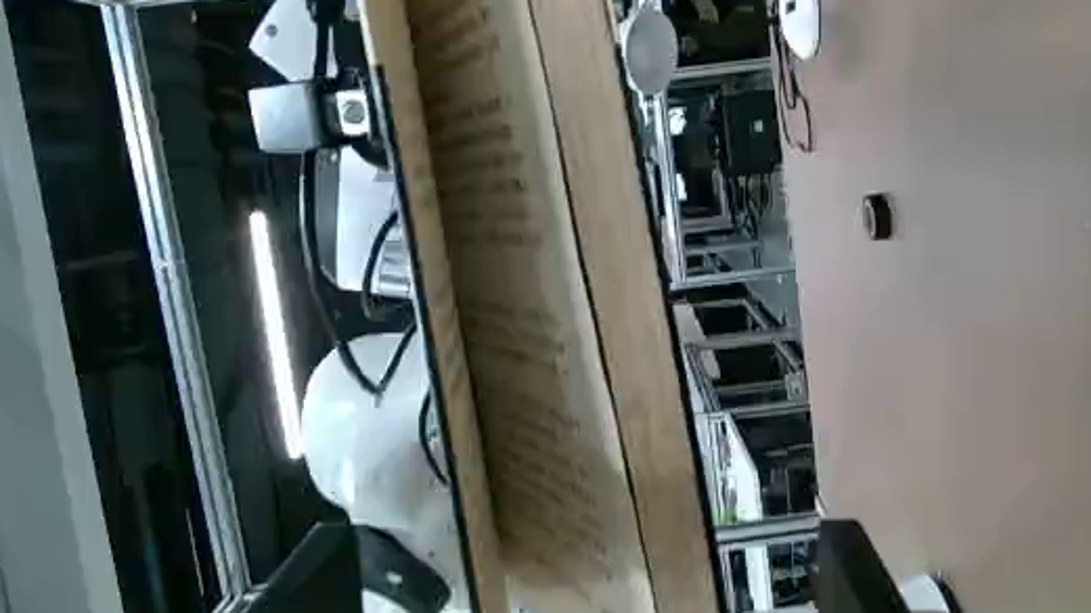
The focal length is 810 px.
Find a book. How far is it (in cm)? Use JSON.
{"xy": [560, 388], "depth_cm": 18.3}
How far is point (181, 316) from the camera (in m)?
1.470
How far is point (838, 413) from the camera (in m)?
1.339
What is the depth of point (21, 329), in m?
2.408
